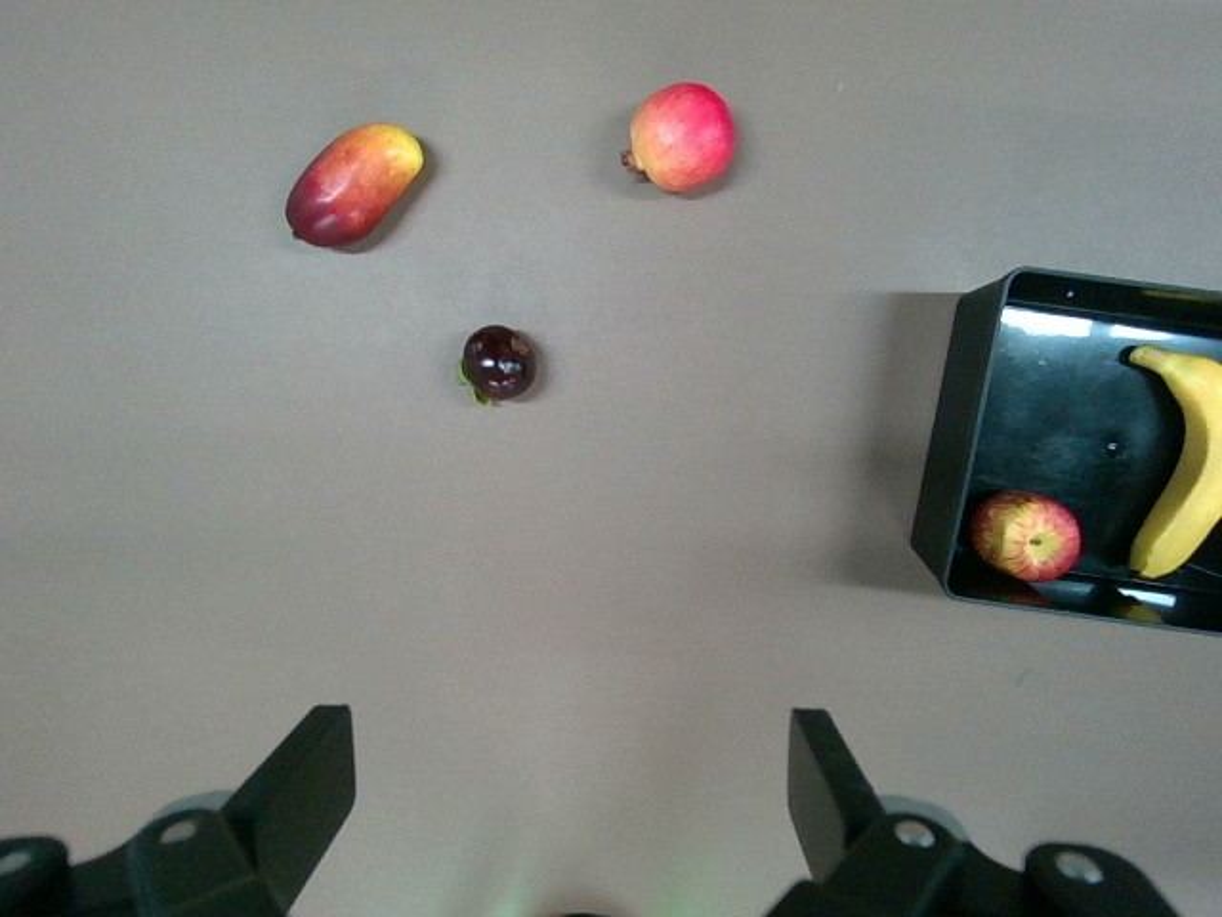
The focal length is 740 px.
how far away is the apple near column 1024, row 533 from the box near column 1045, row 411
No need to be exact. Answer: Roughly 0.12 meters.
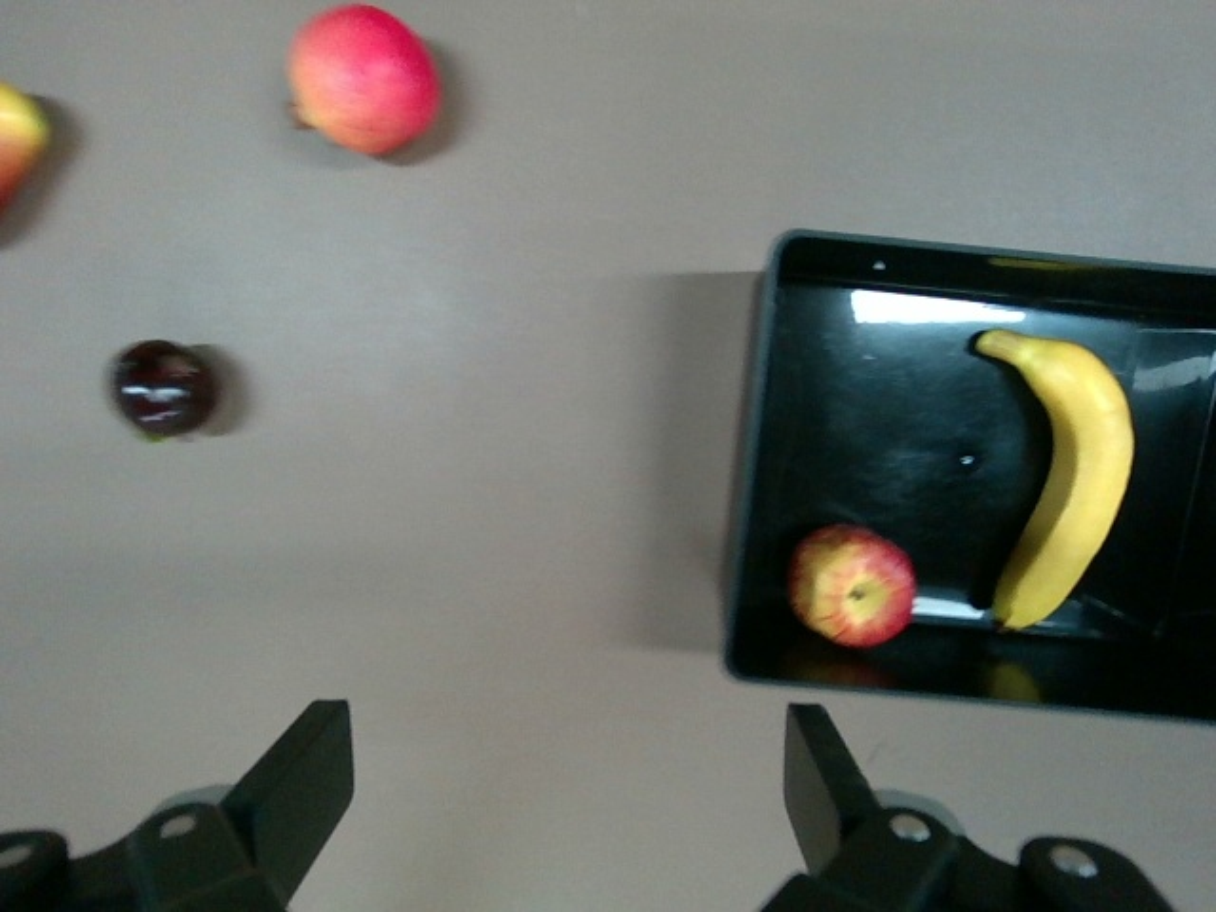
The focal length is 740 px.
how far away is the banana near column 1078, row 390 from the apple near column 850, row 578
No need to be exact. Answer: Roughly 0.18 meters.
